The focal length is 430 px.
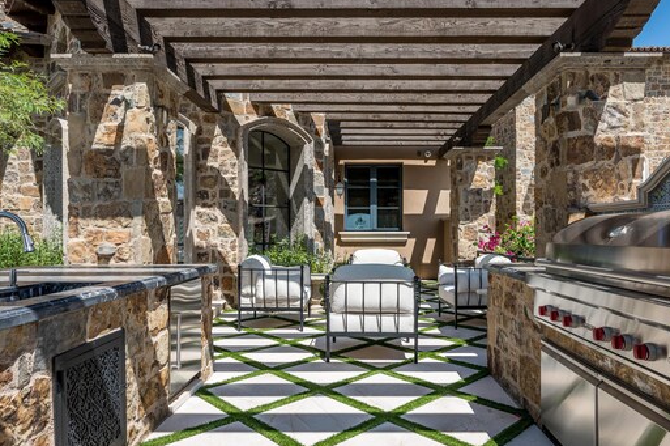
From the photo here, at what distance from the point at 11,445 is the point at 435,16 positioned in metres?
3.28

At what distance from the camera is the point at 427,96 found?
17.2 feet

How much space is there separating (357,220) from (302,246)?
3319mm

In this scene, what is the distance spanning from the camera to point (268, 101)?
531 cm

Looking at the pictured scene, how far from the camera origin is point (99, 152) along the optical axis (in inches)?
129

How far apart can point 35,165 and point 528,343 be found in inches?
286

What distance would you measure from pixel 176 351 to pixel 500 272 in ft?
7.17

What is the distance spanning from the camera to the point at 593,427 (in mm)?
1770

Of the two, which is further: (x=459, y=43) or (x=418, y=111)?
(x=418, y=111)

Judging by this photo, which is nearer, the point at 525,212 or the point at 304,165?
the point at 304,165

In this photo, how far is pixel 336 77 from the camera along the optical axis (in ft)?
14.3

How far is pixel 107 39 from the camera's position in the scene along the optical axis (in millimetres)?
2970

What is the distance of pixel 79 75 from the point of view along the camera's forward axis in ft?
10.8

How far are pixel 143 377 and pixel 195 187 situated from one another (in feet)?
11.8

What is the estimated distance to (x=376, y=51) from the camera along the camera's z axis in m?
3.83

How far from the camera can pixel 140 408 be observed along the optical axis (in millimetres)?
2340

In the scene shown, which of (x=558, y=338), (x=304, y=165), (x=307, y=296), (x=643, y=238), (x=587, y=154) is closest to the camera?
(x=643, y=238)

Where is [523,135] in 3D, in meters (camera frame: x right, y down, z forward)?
(3.96, -1.84, 8.94)

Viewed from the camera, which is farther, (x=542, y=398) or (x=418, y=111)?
(x=418, y=111)

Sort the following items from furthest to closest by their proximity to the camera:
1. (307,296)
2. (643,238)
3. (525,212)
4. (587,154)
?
(525,212), (307,296), (587,154), (643,238)

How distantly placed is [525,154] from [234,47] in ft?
23.0

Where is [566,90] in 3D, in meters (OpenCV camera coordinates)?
(1.65, -0.94, 3.03)

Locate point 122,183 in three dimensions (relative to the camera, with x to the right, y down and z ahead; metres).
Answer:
(-1.56, -0.29, 3.25)
